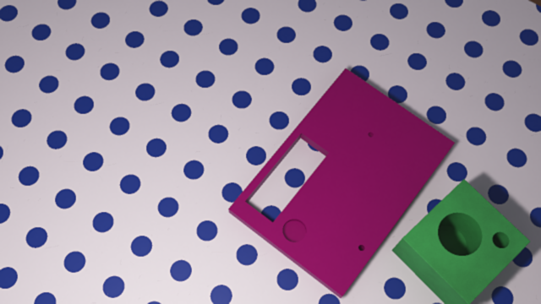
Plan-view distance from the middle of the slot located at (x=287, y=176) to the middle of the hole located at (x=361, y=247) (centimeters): 11
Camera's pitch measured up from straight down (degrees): 20
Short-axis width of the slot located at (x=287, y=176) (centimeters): 4
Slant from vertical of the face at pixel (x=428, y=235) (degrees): 90
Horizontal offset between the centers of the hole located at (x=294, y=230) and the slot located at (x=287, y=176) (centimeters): 6
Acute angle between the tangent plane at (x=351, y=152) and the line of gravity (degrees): 90
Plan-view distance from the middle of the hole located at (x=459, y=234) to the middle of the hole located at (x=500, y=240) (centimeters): 4
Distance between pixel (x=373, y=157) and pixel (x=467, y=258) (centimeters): 15
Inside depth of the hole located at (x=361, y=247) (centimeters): 1
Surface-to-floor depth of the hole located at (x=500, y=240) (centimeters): 3
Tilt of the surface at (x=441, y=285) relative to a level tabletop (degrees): 90
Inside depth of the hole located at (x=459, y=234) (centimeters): 5
